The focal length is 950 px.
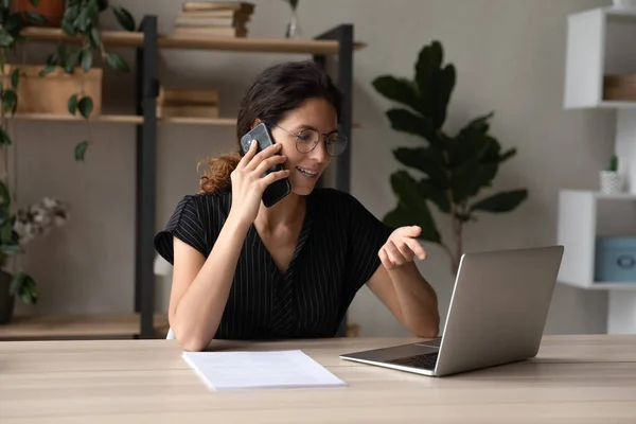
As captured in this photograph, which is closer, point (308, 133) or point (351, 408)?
point (351, 408)

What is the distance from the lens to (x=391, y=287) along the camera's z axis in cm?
239

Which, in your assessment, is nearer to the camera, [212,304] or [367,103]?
[212,304]

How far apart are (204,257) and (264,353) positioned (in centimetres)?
37

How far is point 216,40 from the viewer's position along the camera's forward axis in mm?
3680

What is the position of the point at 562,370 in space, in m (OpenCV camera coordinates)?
(0.48, 0.31, 1.85)

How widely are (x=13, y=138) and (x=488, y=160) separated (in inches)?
79.3

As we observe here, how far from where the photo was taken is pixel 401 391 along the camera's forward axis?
5.29 feet

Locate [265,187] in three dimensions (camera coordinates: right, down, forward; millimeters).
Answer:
(-115, -54, 2074)

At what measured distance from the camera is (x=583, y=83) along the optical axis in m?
4.20

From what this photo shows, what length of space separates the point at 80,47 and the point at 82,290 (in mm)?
1041

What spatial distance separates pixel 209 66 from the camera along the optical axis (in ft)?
13.5

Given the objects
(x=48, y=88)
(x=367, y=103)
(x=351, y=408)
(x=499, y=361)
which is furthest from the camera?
(x=367, y=103)

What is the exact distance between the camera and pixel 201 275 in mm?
2041

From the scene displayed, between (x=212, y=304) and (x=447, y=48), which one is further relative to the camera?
(x=447, y=48)

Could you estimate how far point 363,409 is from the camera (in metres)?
1.49

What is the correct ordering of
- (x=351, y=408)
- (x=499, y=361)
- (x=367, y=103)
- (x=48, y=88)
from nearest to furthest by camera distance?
1. (x=351, y=408)
2. (x=499, y=361)
3. (x=48, y=88)
4. (x=367, y=103)

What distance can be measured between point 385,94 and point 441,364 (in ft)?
7.96

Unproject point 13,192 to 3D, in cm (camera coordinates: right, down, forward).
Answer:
(-126, -8, 393)

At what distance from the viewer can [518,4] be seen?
14.6 feet

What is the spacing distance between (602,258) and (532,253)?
8.23 feet

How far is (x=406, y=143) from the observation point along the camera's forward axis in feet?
14.3

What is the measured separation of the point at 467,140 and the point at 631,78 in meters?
0.82
